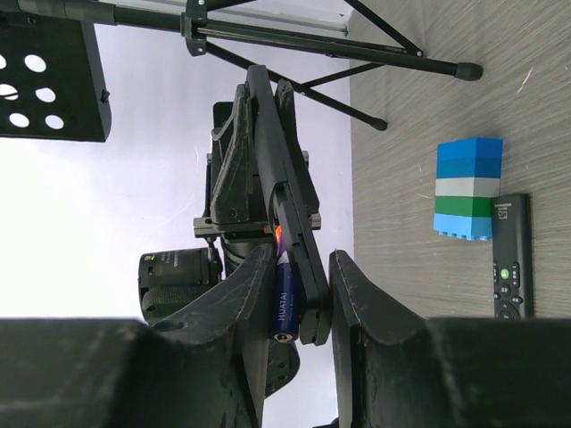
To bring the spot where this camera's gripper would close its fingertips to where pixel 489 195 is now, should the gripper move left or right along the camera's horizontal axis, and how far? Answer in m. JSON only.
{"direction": "right", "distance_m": 0.193}

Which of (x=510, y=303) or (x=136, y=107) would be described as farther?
(x=136, y=107)

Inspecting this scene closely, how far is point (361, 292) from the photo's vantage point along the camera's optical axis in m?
0.097

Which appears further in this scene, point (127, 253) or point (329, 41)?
point (127, 253)

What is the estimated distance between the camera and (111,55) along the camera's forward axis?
75.3cm

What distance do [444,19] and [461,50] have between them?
2.42 inches

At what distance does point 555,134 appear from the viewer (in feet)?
1.009

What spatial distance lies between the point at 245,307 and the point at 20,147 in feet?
2.567

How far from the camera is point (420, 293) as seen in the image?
0.505m

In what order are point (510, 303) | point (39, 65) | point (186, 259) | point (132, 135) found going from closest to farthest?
1. point (186, 259)
2. point (510, 303)
3. point (39, 65)
4. point (132, 135)

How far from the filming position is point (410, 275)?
53.0 centimetres

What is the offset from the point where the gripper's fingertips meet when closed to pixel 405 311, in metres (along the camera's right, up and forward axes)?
(0.020, -0.005, -0.065)

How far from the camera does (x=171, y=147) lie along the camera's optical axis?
75.9 cm

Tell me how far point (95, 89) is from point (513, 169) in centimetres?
52.1

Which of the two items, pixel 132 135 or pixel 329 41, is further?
pixel 132 135

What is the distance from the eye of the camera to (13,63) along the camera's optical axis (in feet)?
1.617

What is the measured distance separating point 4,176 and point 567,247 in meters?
0.828

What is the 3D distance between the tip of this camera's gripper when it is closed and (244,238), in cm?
9.6

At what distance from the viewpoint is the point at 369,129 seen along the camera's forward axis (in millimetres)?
677

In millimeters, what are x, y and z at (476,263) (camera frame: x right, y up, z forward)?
(204, -53, 397)

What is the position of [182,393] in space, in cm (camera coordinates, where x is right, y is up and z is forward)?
(-1.4, -2.4, 5.2)

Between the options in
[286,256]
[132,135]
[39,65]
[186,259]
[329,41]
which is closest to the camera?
[286,256]

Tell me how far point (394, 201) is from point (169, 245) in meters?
0.424

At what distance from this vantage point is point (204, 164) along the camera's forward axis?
2.524 feet

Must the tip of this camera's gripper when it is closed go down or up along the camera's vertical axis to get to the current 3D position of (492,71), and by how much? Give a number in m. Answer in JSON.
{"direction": "up", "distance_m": 0.163}

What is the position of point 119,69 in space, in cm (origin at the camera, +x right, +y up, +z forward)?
(-31.5, 27.7, 75.4)

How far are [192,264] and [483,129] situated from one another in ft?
1.050
